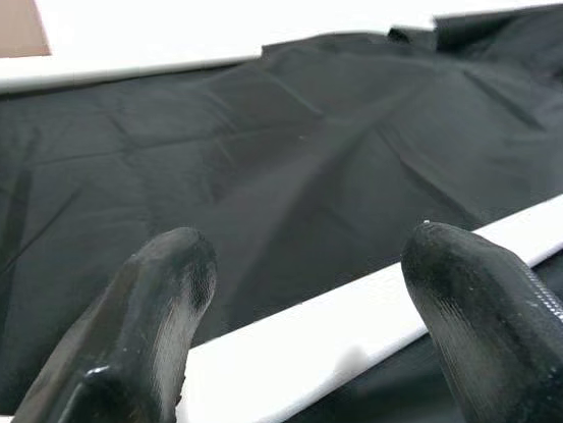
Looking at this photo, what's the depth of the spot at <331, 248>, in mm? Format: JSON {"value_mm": 272}
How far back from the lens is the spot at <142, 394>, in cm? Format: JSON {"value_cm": 5.8}
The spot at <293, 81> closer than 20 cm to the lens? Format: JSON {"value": false}
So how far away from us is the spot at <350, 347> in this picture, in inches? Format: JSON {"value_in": 6.9}
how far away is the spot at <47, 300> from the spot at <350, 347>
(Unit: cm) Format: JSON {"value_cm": 16.4}
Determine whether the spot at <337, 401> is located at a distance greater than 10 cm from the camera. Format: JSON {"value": true}
